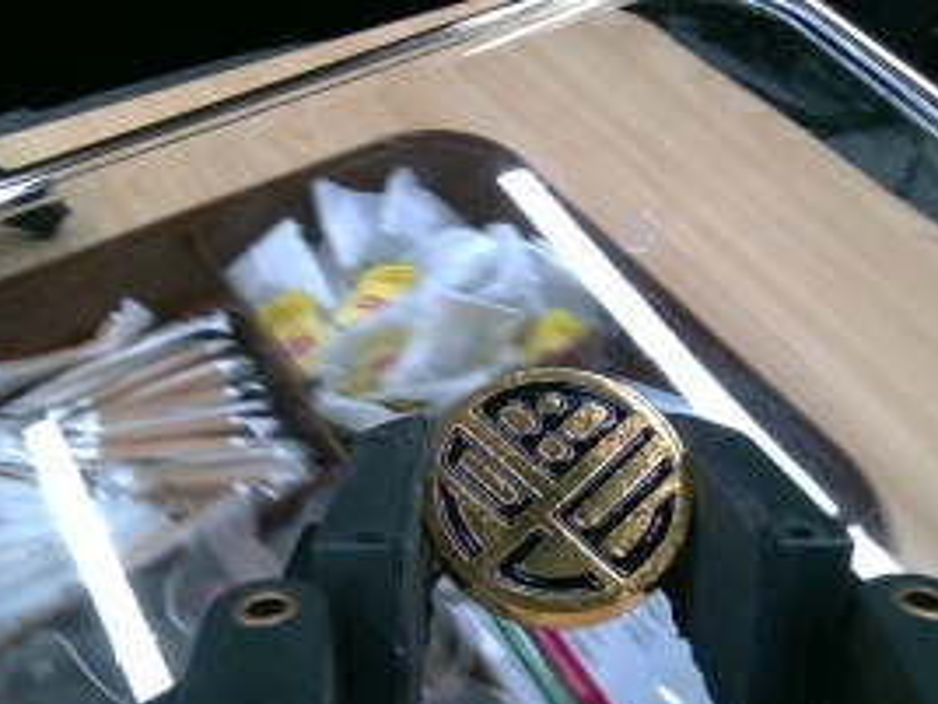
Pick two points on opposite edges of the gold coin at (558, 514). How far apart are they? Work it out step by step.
True size ≈ 3.2 cm
Edges: (558, 369), (558, 625)
Size in pixels = 625 − 369 = 256 px
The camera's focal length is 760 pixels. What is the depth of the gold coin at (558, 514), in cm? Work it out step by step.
Distance = focal length × true size ÷ size in pixels = 760 × 3.2 ÷ 256 = 9.5 cm
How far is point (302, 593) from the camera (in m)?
0.069
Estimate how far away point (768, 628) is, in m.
0.072
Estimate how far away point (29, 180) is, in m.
0.356
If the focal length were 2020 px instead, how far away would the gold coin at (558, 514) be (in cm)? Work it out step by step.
Distance = focal length × true size ÷ size in pixels = 2020 × 3.2 ÷ 256 = 25.2 cm
